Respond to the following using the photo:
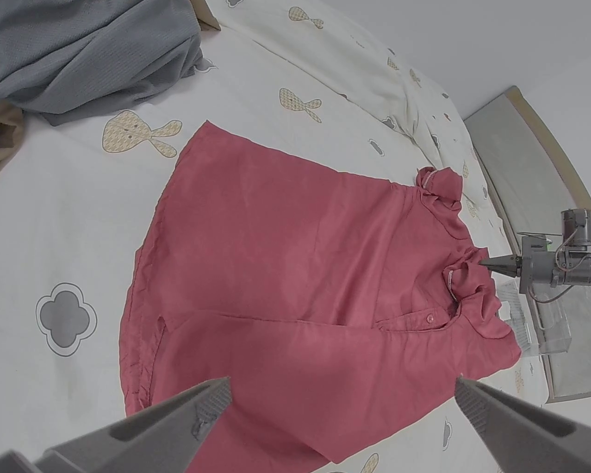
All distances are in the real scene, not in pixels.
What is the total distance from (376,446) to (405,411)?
0.165ft

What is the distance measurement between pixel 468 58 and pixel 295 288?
1.305 meters

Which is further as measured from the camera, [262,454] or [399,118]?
[399,118]

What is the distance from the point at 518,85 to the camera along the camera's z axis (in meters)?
0.859

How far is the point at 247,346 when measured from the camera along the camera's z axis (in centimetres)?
17.6

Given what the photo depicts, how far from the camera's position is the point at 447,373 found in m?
0.243

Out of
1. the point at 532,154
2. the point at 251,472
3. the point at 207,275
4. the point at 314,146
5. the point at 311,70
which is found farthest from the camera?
the point at 532,154

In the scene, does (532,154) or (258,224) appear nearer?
(258,224)

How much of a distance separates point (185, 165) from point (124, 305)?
0.438ft

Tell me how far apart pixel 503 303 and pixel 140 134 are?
770 mm

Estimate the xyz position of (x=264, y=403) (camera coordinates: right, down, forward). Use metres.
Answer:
(-0.027, 0.121, 0.152)

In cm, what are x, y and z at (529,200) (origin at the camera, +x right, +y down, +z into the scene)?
(102.0, -19.5, 75.6)

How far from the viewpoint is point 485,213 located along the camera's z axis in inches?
28.65

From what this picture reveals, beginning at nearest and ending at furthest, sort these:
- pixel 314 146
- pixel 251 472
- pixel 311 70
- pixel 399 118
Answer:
1. pixel 251 472
2. pixel 314 146
3. pixel 311 70
4. pixel 399 118

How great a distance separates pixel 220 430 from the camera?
0.135 m

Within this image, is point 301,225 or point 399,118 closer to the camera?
point 301,225

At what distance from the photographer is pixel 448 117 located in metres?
0.782

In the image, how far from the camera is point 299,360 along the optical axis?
179 mm

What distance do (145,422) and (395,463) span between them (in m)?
0.278

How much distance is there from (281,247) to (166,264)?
10.5cm

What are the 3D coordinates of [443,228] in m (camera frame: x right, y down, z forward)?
(0.294, -0.021, 0.424)

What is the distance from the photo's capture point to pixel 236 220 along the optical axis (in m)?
0.227

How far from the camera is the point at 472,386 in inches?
2.48
